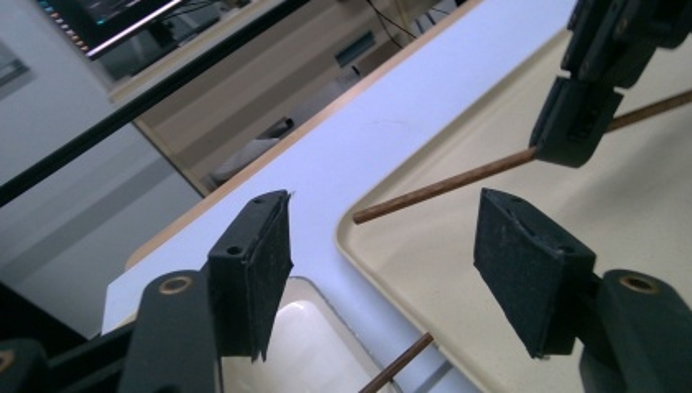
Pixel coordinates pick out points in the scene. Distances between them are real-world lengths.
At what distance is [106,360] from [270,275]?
34 millimetres

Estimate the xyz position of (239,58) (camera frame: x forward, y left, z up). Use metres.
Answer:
(1.352, 0.406, 0.525)

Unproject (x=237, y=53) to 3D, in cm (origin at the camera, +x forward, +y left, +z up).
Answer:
(134.5, 41.0, 54.1)

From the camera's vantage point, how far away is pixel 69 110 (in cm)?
112.1

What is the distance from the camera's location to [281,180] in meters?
0.410

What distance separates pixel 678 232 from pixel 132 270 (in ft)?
1.588

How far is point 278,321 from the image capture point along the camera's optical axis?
0.248 meters

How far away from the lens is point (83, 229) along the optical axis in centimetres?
123.8

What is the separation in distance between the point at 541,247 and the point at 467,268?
14.1 cm

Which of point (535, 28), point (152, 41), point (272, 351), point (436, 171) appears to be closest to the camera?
point (272, 351)

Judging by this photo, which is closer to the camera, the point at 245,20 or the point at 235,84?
the point at 245,20

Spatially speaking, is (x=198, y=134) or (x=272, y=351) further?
(x=198, y=134)

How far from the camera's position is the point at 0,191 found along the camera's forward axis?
2.865 feet

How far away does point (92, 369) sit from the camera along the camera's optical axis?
6.2cm

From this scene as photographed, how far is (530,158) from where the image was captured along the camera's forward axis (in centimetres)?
18.6

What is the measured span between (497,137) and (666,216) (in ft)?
0.420

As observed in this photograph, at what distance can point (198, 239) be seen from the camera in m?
0.399

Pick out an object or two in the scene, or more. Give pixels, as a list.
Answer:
- held chopstick [442, 186]
